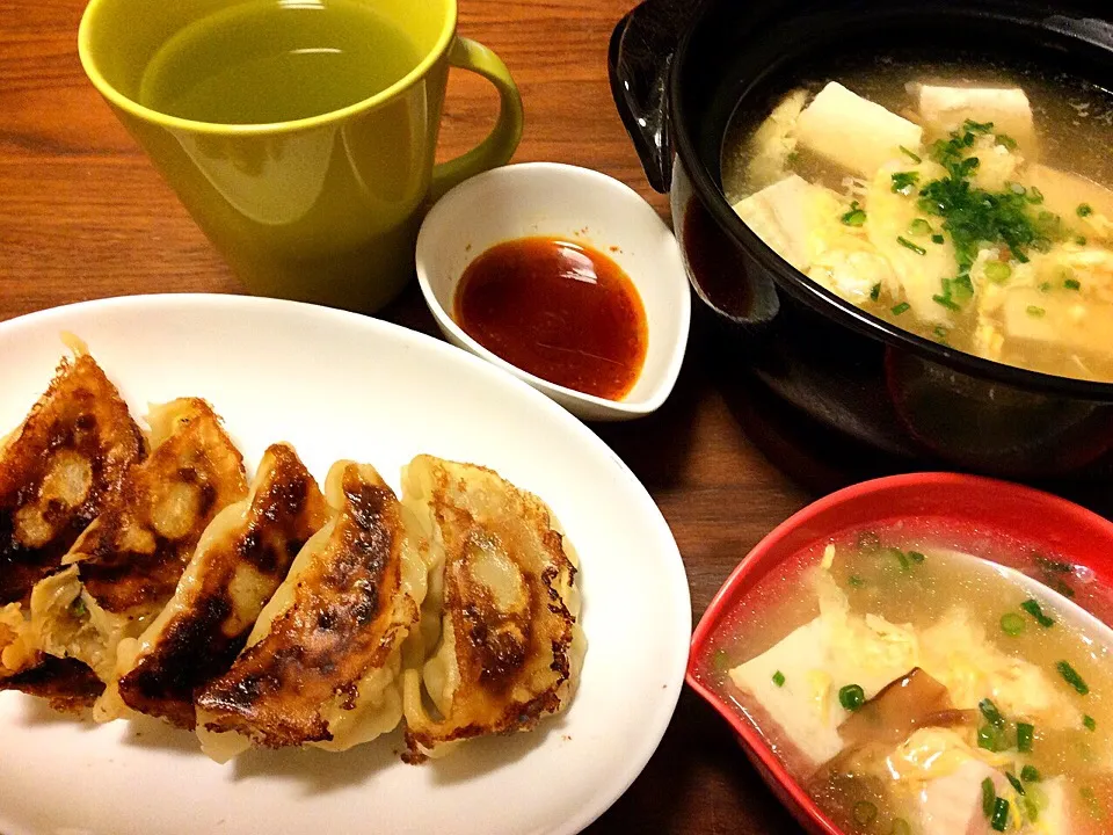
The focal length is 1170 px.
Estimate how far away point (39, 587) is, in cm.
31.2
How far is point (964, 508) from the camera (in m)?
0.347
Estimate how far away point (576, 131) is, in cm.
46.5
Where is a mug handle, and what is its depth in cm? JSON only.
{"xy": [501, 129], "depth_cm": 40.2}
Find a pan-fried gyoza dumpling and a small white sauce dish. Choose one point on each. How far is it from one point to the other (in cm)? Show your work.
Pan-fried gyoza dumpling: at (488, 609), depth ≈ 31.2 cm
Small white sauce dish: at (573, 223), depth ≈ 42.4 cm
Difference in the image plane ≈ 12.4 cm
Depth difference = 42.4 − 31.2 = 11.2 cm
Total distance = √(difference in the image plane² + depth difference²) = √(12.4² + 11.2²) = 16.7 cm
